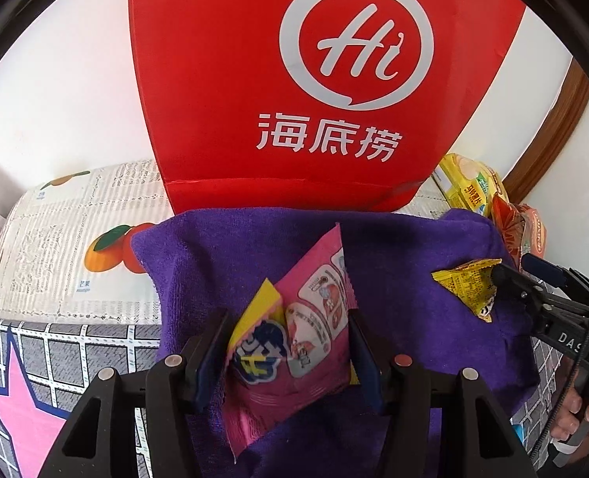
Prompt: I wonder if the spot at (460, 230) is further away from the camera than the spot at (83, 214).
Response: Yes.

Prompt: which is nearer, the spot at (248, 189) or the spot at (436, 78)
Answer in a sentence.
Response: It's the spot at (436, 78).

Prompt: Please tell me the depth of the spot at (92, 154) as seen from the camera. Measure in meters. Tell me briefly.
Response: 0.193 m, roughly.

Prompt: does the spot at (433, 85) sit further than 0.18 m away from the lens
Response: No.

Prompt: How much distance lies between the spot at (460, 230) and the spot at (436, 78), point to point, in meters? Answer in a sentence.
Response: I'd say 0.167 m.

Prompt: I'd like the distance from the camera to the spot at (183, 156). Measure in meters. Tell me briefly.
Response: Roughly 0.134 m.

